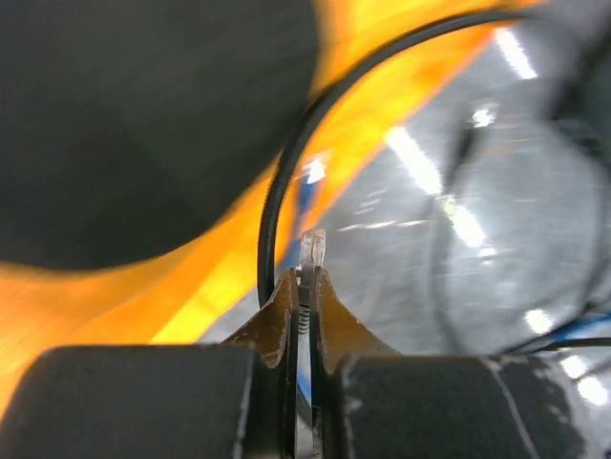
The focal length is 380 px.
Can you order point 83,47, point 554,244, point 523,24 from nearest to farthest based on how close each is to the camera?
point 83,47
point 523,24
point 554,244

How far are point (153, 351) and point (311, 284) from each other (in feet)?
0.301

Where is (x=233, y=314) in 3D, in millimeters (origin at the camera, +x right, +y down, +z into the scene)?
(-58, 62, 278)

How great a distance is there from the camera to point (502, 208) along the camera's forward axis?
28.6 cm

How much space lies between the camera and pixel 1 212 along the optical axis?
0.393 feet

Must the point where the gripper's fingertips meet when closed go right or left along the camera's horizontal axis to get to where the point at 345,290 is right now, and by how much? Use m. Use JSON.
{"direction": "right", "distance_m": 0.028}

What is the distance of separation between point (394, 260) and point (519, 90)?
15.3 cm

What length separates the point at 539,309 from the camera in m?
0.309

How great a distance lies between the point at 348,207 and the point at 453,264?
0.316 feet

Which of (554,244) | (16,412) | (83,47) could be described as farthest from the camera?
(554,244)

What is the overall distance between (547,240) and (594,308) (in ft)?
0.263

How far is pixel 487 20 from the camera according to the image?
0.222 m

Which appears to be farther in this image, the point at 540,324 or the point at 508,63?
the point at 540,324

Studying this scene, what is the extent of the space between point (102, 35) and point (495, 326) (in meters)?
0.322

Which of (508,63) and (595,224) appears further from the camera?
(595,224)

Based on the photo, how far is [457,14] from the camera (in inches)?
8.07

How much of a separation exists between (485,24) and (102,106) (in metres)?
0.218

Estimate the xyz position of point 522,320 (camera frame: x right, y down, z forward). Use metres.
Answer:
(0.176, 0.075, 0.309)

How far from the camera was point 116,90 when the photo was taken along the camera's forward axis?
121 millimetres

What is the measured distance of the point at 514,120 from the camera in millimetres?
272

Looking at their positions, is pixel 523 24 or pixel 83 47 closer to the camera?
pixel 83 47

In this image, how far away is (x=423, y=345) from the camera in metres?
0.303

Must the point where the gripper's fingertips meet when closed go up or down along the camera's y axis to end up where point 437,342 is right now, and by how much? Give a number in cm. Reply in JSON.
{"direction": "down", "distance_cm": 7.3}

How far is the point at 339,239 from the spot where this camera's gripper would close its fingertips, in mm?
130

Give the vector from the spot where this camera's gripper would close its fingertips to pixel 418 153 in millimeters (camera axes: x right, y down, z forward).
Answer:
(79, -74, 121)

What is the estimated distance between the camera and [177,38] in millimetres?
121

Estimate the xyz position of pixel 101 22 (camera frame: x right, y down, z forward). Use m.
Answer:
(-0.063, -0.063, 0.112)
